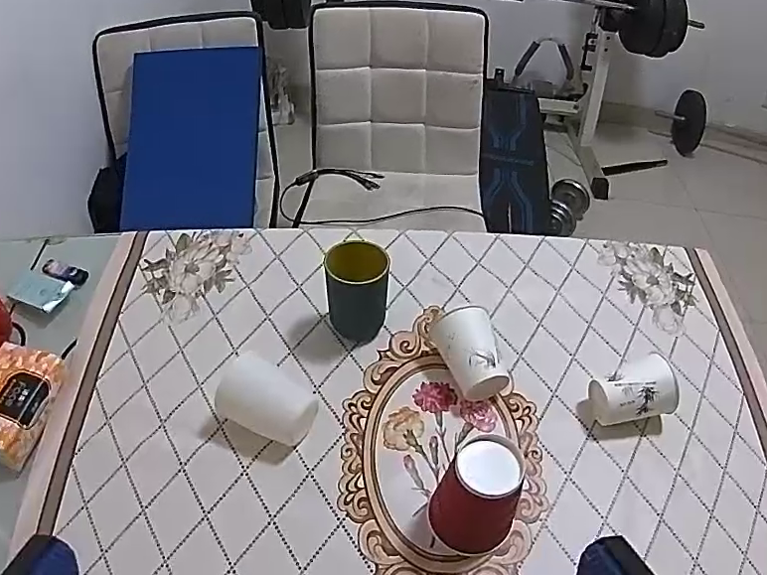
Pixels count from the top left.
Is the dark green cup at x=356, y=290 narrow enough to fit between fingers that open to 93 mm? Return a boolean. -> True
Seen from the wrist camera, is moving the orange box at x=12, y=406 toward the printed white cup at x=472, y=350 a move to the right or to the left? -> Right
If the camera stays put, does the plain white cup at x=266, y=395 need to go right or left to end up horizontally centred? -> Right
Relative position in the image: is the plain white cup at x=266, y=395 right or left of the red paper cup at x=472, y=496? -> Left
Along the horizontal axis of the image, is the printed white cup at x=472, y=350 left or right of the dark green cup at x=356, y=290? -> Right
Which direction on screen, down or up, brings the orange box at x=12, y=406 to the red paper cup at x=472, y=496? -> Down
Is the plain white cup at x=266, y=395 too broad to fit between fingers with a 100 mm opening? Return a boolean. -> False
